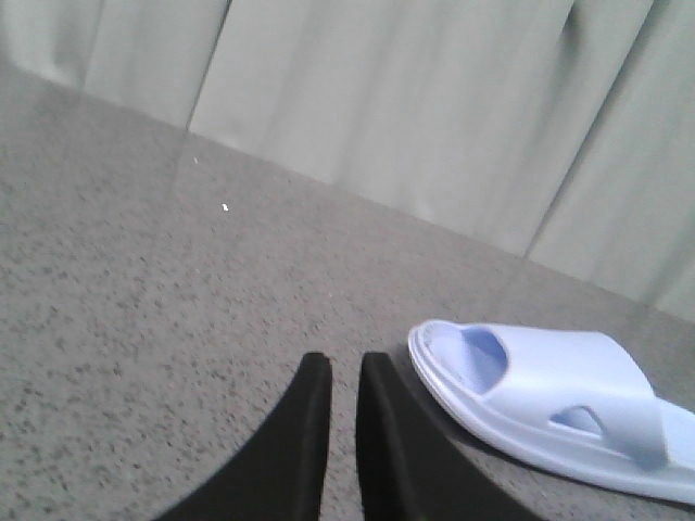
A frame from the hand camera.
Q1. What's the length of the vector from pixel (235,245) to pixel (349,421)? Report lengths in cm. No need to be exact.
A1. 17 cm.

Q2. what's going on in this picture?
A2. a pale open-toed slipper is lying on a speckled grey surface in front of a hanging light-coloured sheet, with dark gripper tips poking in at the bottom.

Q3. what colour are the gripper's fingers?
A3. they're black.

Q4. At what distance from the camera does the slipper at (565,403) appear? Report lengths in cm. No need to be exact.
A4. 28 cm.

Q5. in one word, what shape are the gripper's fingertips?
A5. pointed

